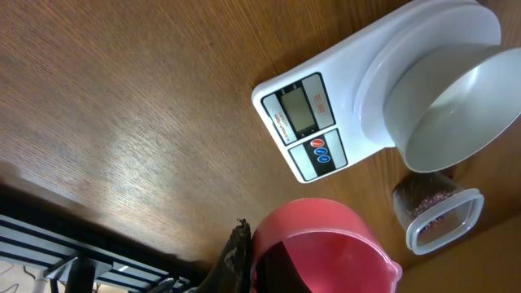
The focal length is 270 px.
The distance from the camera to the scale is 24 cm.
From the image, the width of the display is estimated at 2 cm.
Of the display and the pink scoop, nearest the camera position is the pink scoop.
